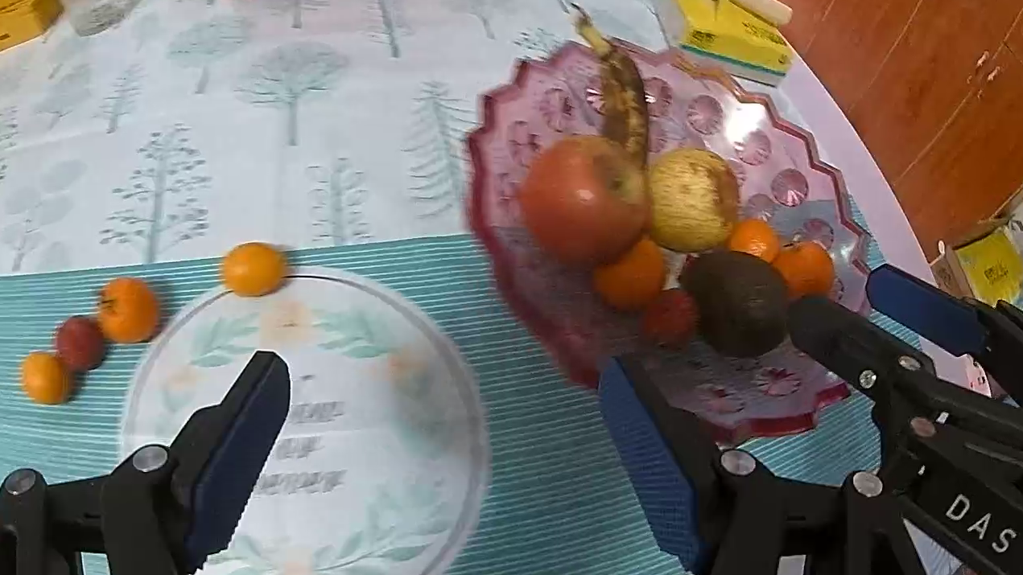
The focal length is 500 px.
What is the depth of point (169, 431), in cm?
22.4
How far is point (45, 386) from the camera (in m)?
0.204
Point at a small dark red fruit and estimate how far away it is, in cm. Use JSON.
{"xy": [80, 345], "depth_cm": 22.2}
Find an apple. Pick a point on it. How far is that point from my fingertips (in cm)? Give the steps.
Where the fingertips would meet: at (437, 360), depth ≈ 13.1 cm
Apple: at (582, 196), depth ≈ 22.1 cm
Forward = object depth − fingertip depth = 22.1 − 13.1 = 9.0 cm
Right of the fingertips ≈ 6.6 cm
Down from the fingertips ≈ -5.1 cm
Straight-line distance = √(forward² + right² + down²) = √(9.0² + 6.6² + (-5.1)²) = 12.3 cm
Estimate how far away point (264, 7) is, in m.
0.441
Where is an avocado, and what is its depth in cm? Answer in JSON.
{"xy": [738, 290], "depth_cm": 22.6}
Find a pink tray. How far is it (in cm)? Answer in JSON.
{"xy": [769, 396], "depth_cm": 19.9}
